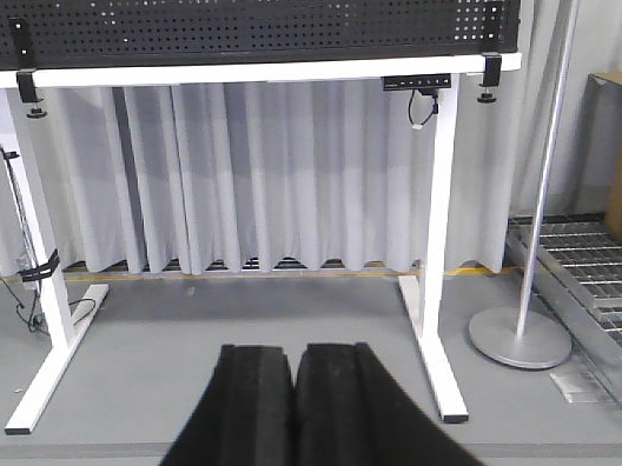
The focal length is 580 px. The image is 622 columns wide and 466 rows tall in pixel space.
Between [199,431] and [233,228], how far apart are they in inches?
76.68

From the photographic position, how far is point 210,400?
0.098 meters

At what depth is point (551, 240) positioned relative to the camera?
6.389 ft

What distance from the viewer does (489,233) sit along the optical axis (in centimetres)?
204.8

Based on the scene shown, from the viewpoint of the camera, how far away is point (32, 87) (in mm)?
1090

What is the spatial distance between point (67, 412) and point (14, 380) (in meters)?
0.230

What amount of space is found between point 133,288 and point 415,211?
1.018 metres

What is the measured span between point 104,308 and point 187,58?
110.0 cm

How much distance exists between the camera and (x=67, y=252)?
212.6cm

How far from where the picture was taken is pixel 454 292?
200.9cm

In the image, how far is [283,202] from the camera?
79.98 inches

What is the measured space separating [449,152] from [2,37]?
100.1cm

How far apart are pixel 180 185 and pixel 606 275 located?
133.1cm

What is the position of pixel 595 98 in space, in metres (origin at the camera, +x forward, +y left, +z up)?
(2.044, -0.967, 0.460)

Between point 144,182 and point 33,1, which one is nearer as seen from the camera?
point 33,1

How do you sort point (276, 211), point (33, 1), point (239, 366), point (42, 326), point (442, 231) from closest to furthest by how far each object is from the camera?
1. point (239, 366)
2. point (33, 1)
3. point (442, 231)
4. point (42, 326)
5. point (276, 211)

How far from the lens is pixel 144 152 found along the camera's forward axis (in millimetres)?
1901

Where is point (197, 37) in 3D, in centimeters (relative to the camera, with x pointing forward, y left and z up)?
(109.4, 21.2, 36.7)

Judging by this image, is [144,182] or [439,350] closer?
[439,350]

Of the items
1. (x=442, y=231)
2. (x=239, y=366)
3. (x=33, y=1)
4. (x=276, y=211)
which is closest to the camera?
(x=239, y=366)

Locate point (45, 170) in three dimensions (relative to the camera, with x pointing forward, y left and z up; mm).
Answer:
(1967, 896, 213)

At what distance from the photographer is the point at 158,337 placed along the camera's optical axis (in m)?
1.777

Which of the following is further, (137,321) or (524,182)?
(524,182)
